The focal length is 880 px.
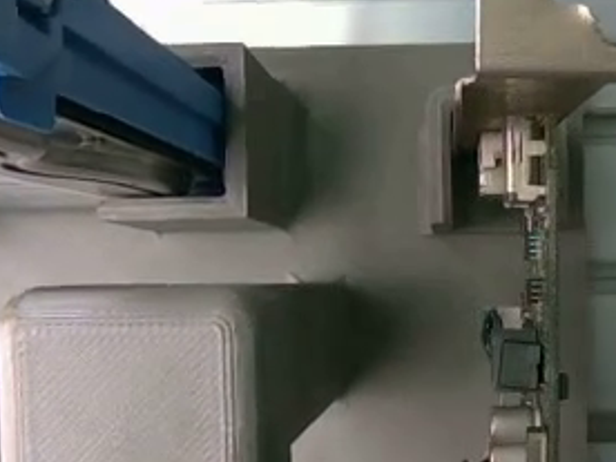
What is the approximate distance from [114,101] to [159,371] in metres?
0.062

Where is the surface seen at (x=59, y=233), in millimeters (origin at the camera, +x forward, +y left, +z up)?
(244, 64, -1)

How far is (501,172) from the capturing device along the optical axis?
0.495ft

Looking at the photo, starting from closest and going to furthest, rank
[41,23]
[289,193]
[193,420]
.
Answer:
1. [193,420]
2. [41,23]
3. [289,193]

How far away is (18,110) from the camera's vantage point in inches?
4.42

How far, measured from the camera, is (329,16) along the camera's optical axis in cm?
24.1

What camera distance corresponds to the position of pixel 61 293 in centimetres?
9.6

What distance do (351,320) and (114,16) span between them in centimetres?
11.3

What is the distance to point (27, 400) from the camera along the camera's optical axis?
0.094m

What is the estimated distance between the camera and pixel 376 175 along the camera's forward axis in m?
0.232

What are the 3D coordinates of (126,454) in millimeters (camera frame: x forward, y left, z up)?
(92, 18, -23)

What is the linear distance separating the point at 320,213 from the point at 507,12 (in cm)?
11.7

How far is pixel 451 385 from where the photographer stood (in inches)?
8.86

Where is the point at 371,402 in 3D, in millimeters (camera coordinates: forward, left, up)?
(228, -17, -45)

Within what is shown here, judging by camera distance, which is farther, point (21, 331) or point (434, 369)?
point (434, 369)

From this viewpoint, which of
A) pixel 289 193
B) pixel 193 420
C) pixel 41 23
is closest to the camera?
pixel 193 420

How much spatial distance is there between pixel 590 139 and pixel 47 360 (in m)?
0.171

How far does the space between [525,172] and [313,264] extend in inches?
3.81

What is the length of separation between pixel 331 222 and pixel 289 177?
0.057 feet

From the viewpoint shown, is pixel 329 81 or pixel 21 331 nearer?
pixel 21 331

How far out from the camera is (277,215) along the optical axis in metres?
0.220

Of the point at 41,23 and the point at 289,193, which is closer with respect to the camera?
the point at 41,23

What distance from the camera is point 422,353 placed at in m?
0.227
